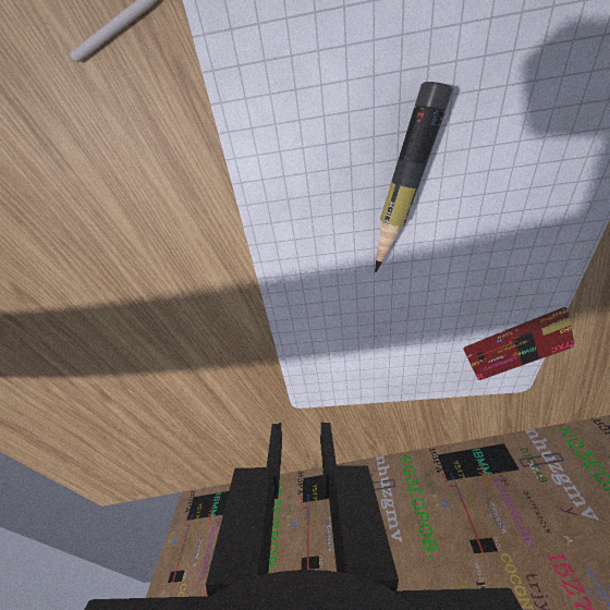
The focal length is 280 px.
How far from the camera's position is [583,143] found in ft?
0.55

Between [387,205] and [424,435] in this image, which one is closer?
[387,205]

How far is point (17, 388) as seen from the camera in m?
0.31

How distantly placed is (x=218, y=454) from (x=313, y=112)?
0.40 m

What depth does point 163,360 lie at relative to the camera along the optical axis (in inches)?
10.96

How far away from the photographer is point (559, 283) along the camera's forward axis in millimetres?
223

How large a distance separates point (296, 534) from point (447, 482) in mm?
280

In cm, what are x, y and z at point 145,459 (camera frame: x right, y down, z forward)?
(-22.0, 21.3, 38.8)

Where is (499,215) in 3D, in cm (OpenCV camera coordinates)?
(13.3, -6.2, 19.3)

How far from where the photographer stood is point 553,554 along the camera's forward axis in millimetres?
373

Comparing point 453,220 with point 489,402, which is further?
point 489,402

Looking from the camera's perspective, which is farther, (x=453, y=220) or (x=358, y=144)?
(x=453, y=220)

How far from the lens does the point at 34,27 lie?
14.4cm

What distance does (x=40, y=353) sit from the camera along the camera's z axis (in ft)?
0.91

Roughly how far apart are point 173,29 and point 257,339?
0.21 meters

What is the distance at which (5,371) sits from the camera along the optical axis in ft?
0.96

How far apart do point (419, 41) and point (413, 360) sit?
23.2 centimetres
